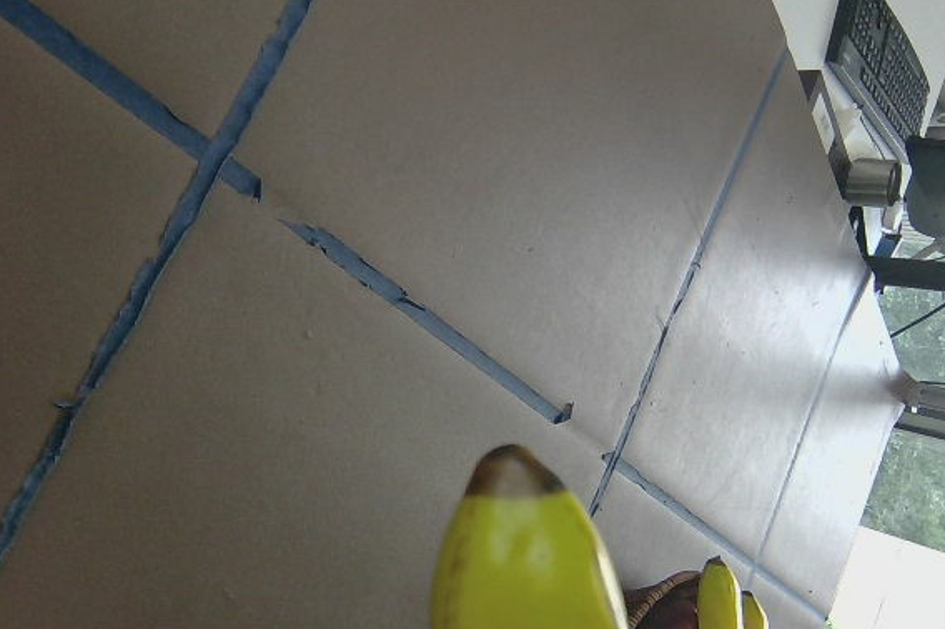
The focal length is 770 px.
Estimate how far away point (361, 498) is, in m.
0.408
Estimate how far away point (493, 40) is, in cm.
41.1
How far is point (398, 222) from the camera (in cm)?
38.9
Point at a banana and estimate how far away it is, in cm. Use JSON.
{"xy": [528, 618], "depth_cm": 19.3}
